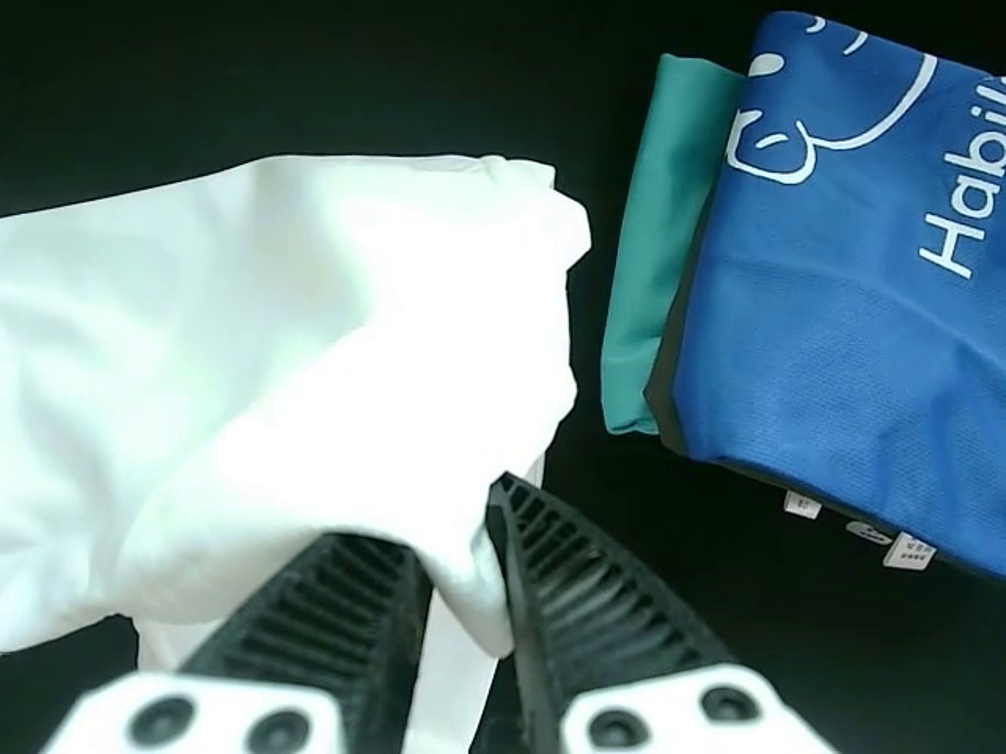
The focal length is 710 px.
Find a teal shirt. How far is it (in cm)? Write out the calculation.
Pixel: (697, 93)
Edges: (612, 432), (704, 60)
Apparent size = √((704 - 612)² + (432 - 60)²) = 383 px
Physical size ≈ 14.5 cm
Distance = focal length · physical size / apparent size = 710 · 14.5 / 383 = 26.9 cm
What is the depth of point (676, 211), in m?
0.253
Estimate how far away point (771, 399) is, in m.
0.194
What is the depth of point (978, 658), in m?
0.279
